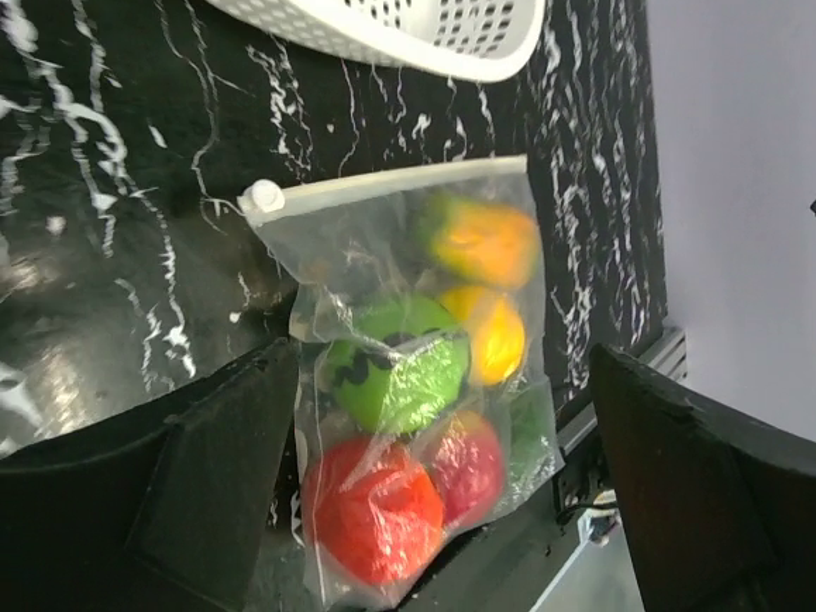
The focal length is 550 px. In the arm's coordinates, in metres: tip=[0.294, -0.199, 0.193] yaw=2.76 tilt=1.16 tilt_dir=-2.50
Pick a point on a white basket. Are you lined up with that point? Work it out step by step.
White basket: pixel (448, 6)
Where the gripper would land if lowered straight down: (167, 324)
Offset right in the image ~ 0.166 m
Offset up in the image ~ 0.214 m
Image right, in the arm's axes = (cos(yaw), sin(yaw)) = (cos(2.76), sin(2.76)) = (-0.928, 0.372)
Image up, in the arm's axes = (-sin(yaw), cos(yaw)) = (-0.372, -0.928)
Move = offset right * image right + offset up * image up = 0.166 * (-0.928, 0.372) + 0.214 * (-0.372, -0.928) = (-0.234, -0.137) m
Target = tip + move = (0.294, -0.199) + (-0.234, -0.137) = (0.060, -0.336) m
Length of the move = sqrt((-0.234)**2 + (-0.137)**2) = 0.271 m
Lined up (within 0.02 m)? 0.271 >= 0.02, so no
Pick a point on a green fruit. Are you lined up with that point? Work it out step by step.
Green fruit: pixel (396, 377)
Where the gripper would land if lowered straight down: (167, 324)
Offset right in the image ~ 0.085 m
Offset up in the image ~ -0.026 m
Image right, in the arm's axes = (cos(yaw), sin(yaw)) = (cos(2.76), sin(2.76)) = (-0.928, 0.372)
Image up, in the arm's axes = (-sin(yaw), cos(yaw)) = (-0.372, -0.928)
Move = offset right * image right + offset up * image up = 0.085 * (-0.928, 0.372) + (-0.026) * (-0.372, -0.928) = (-0.069, 0.056) m
Target = tip + move = (0.294, -0.199) + (-0.069, 0.056) = (0.225, -0.143) m
Length of the move = sqrt((-0.069)**2 + 0.056**2) = 0.089 m
Lined up (within 0.02 m)? 0.089 >= 0.02, so no
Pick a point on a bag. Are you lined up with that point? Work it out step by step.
Bag: pixel (424, 416)
Where the gripper would land if lowered straight down: (167, 324)
Offset right in the image ~ 0.105 m
Offset up in the image ~ -0.049 m
Image right, in the arm's axes = (cos(yaw), sin(yaw)) = (cos(2.76), sin(2.76)) = (-0.928, 0.372)
Image up, in the arm's axes = (-sin(yaw), cos(yaw)) = (-0.372, -0.928)
Move = offset right * image right + offset up * image up = 0.105 * (-0.928, 0.372) + (-0.049) * (-0.372, -0.928) = (-0.079, 0.085) m
Target = tip + move = (0.294, -0.199) + (-0.079, 0.085) = (0.215, -0.114) m
Length of the move = sqrt((-0.079)**2 + 0.085**2) = 0.116 m
Lined up (within 0.02 m)? 0.116 >= 0.02, so no
